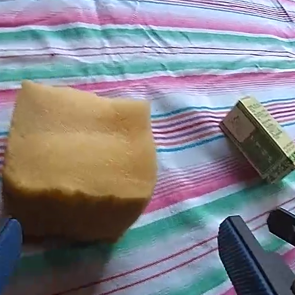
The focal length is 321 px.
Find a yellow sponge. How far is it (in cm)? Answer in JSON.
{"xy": [79, 163], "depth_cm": 15.0}
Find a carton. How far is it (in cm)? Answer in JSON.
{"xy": [261, 140], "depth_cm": 23.1}
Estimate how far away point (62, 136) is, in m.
0.156
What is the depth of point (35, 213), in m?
0.149
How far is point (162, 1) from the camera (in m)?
0.344
